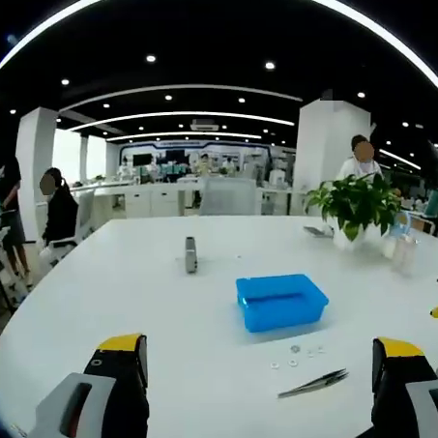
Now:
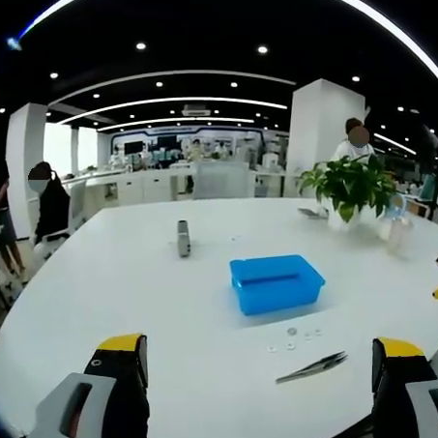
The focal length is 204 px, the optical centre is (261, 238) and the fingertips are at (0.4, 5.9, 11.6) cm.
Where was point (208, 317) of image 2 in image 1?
[213, 333]
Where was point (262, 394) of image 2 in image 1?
[263, 407]
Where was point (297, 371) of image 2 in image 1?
[299, 387]
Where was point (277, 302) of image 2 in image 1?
[281, 320]
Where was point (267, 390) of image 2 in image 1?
[268, 404]
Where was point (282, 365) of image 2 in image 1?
[284, 380]
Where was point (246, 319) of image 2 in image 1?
[250, 336]
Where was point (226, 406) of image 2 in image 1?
[228, 418]
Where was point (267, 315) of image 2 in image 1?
[271, 333]
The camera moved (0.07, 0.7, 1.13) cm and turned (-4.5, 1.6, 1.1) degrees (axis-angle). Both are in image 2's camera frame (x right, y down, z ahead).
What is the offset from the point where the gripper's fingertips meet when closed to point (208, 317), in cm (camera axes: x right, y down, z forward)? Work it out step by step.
Same point in image 1: (213, 333)
Lens distortion: too large to triangulate
Depth by eye ~ 34.2 cm
Right of the camera ~ -9.6 cm
Down from the camera ~ 14.4 cm
Offset = (right, down, depth) - fingertips = (-9.6, 14.4, 34.2) - (0.4, 5.9, 11.6) = (-10.0, 8.5, 22.6) cm
Between the fingers? no
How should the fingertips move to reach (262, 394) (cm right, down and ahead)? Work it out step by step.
Same point in image 1: (263, 407)
Lens distortion: too large to triangulate
Depth by eye ~ 21.4 cm
Right of the camera ~ 0.1 cm
Down from the camera ~ 20.7 cm
Offset = (right, down, depth) - fingertips = (0.1, 20.7, 21.4) - (0.4, 5.9, 11.6) = (-0.3, 14.8, 9.8) cm
Between the fingers? no
